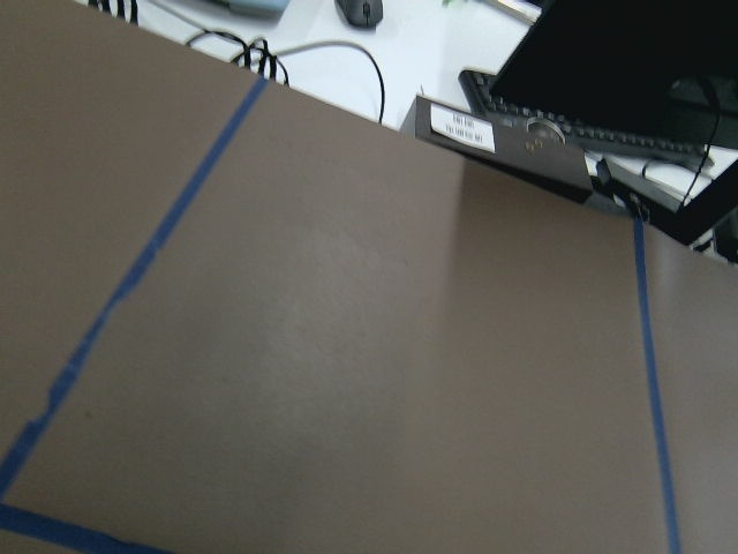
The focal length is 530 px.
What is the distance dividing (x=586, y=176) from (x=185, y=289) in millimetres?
495

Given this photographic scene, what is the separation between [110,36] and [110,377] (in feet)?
1.048

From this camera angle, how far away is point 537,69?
514mm

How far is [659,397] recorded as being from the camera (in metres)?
0.434

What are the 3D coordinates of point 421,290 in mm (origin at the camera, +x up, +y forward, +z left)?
(-12, 416, -40)

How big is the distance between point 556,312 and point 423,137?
24.4 centimetres

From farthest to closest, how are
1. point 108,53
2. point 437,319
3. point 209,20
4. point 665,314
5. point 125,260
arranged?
point 209,20, point 665,314, point 108,53, point 437,319, point 125,260

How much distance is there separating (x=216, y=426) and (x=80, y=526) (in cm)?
8.1

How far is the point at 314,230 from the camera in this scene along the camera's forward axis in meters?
0.415

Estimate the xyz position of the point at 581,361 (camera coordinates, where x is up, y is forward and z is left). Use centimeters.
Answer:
(-7.0, 42.9, -17.0)

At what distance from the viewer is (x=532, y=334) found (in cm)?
42.8

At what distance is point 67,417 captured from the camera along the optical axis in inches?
11.34

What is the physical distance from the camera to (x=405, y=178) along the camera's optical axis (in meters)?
0.484

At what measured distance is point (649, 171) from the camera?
802 millimetres

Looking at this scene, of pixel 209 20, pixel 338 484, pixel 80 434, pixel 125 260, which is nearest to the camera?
pixel 80 434

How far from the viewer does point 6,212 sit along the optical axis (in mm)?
342

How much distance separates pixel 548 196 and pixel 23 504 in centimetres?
48.6

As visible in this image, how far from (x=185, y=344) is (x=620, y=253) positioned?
414 mm

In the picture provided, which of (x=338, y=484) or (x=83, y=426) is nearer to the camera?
(x=83, y=426)

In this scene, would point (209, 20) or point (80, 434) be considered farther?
point (209, 20)

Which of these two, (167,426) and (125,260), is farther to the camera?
(125,260)

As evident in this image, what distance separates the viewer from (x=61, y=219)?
0.351 m

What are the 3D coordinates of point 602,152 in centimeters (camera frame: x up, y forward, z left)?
(18.4, 80.4, -35.0)
